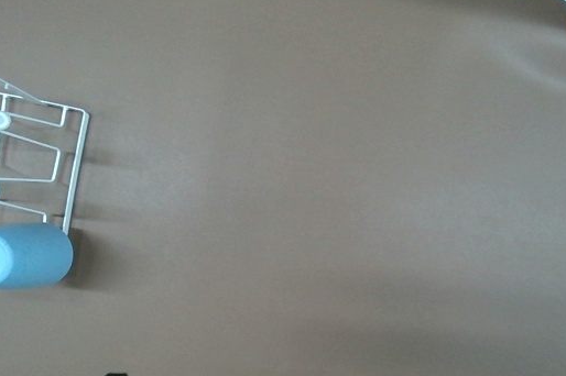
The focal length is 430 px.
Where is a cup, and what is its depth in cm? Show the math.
Pixel: (18, 257)
Opposite edges: (13, 225), (18, 288)
Span in pixels = √((18 - 13)² + (288 - 225)²) = 63 px
Real span ≈ 6.6 cm
Depth = focal length · real span / span in pixels = 430 · 6.6 / 63 = 45.0 cm
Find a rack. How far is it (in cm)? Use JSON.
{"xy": [77, 165], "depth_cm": 55.8}
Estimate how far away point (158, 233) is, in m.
0.57
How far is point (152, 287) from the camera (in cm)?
57.2
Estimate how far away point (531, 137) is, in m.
0.59
